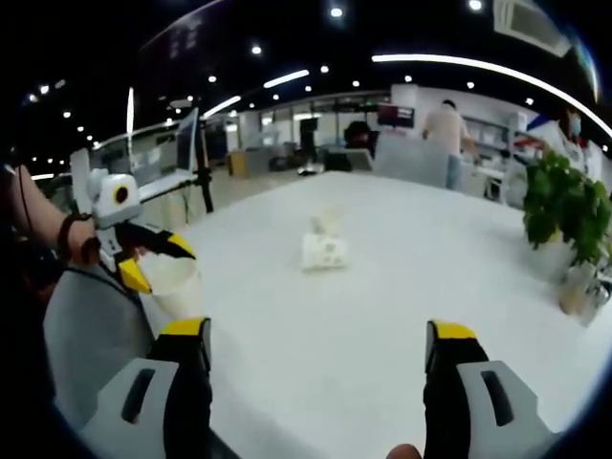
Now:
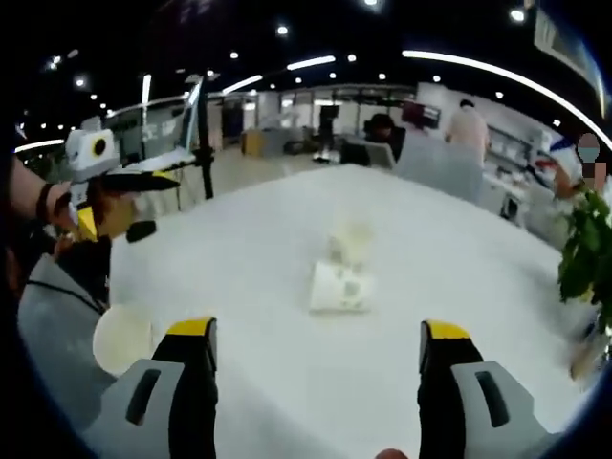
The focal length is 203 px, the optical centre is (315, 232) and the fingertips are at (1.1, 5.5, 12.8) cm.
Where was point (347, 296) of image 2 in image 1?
[328, 253]
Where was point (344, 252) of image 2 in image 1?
[322, 225]
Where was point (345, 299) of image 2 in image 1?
[326, 255]
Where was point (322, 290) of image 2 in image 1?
[309, 254]
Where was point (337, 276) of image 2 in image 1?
[318, 241]
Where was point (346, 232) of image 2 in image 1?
[323, 212]
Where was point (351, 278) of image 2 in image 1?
[329, 241]
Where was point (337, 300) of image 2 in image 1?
[320, 258]
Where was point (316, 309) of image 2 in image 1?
[305, 267]
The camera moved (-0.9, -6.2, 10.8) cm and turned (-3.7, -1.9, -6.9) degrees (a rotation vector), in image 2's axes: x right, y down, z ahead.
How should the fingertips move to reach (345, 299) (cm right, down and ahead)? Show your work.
In image 1: (326, 255)
Lens distortion: too large to triangulate
Estimated depth ≈ 24.3 cm
Right of the camera ≈ 3.7 cm
Down from the camera ≈ 8.4 cm
From the fingertips = (right, down, depth) − fingertips = (3.7, 8.4, 24.3) − (1.1, 5.5, 12.8) = (2.6, 2.9, 11.5) cm
Would closing now pinch that exact spot? no
